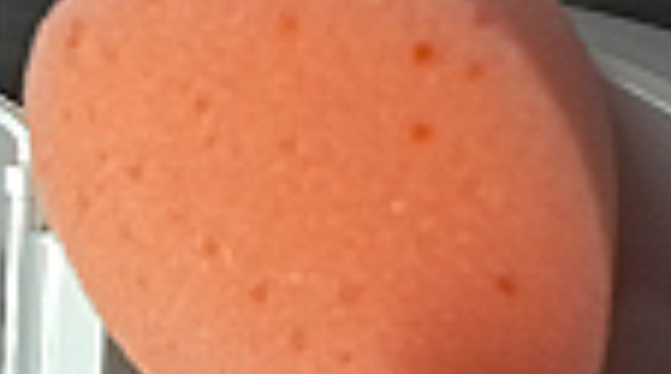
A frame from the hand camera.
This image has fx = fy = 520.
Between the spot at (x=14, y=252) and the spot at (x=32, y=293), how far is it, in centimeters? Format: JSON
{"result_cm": 2.8}
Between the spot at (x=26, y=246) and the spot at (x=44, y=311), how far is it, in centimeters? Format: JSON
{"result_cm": 4.2}
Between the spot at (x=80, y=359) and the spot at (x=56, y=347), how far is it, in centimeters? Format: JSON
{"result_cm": 2.2}
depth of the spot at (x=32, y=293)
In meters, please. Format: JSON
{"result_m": 0.319}
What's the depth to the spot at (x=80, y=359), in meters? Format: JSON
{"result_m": 0.305}
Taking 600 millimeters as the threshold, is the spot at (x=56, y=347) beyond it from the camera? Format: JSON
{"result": false}
